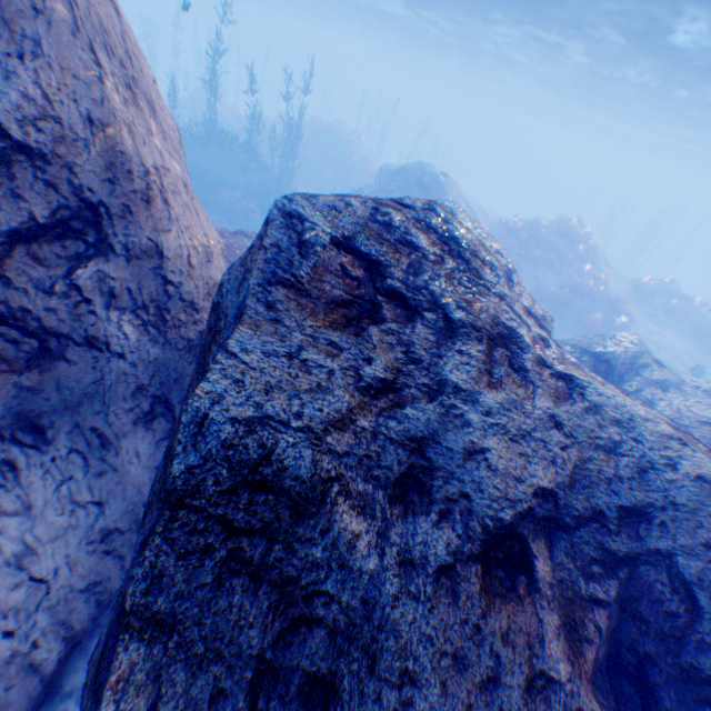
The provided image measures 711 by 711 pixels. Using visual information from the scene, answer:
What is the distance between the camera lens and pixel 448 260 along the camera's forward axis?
12.6ft

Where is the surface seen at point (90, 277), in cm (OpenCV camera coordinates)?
(-263, -78, 353)

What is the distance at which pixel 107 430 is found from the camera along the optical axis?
12.7 ft

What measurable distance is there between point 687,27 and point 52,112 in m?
23.0

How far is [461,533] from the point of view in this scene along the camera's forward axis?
2852 mm

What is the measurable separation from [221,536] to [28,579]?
8.17 feet

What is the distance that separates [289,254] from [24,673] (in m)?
4.24

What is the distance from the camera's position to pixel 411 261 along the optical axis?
359cm

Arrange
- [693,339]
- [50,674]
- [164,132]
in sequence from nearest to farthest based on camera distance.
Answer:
[50,674]
[164,132]
[693,339]

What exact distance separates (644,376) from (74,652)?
1160cm

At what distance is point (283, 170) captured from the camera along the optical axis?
2128 centimetres

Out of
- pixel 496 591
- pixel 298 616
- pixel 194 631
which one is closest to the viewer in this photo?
pixel 194 631

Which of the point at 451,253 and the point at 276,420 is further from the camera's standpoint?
the point at 451,253

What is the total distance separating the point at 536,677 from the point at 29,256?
5.54m

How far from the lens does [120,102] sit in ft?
11.4

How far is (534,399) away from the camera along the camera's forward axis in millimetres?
3701

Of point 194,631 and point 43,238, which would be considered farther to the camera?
point 43,238

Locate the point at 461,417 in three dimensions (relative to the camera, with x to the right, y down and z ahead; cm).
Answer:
(93, 54, 311)

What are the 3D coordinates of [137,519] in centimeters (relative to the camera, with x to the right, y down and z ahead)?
(-248, 186, 404)

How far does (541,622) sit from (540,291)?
2104cm

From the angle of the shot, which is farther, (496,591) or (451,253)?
(451,253)

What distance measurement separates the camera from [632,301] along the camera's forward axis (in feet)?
75.6

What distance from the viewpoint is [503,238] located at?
69.7 feet
